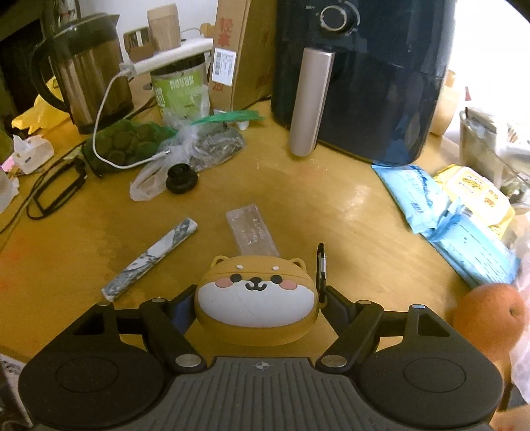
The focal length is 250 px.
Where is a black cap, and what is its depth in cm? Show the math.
Pixel: (181, 179)
Opposite edges: (178, 194), (185, 163)
Size in the image = √((185 − 178)² + (194 − 163)²) = 32 px
Actual size ≈ 3.8 cm
Depth = focal length × actual size ÷ size in the image = 250 × 3.8 ÷ 32 = 29.7 cm
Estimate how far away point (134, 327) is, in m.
0.08
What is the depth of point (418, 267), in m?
0.22
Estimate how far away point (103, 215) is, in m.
0.27
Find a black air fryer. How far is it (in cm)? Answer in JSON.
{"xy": [364, 76], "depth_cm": 22.9}
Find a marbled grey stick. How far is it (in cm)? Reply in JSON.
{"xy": [149, 257], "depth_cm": 22.3}
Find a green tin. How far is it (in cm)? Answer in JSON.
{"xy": [181, 90], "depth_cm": 34.3}
